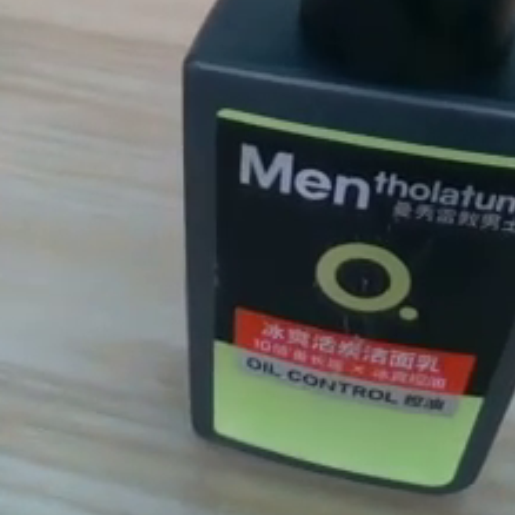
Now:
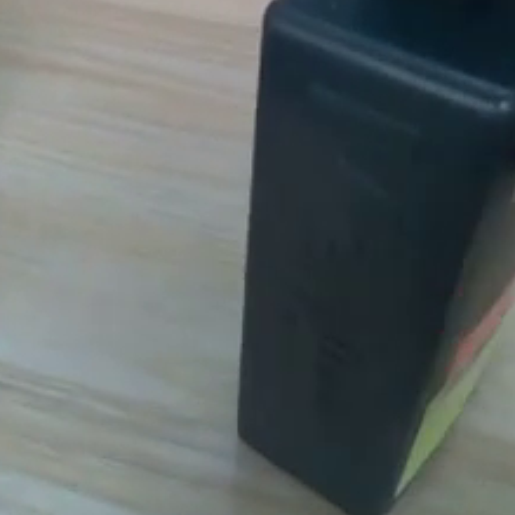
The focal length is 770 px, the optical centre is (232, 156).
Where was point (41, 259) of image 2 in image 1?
out of view
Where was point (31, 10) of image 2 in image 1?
out of view
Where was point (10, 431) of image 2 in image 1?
out of view
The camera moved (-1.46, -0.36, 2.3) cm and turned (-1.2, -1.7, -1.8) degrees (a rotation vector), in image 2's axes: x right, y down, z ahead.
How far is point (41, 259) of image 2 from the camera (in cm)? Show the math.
Match in image 1: out of view, so can't triangulate
Depth by eye ≈ 21.0 cm
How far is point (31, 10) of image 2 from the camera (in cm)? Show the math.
Match in image 1: out of view, so can't triangulate
Depth by eye ≈ 29.8 cm
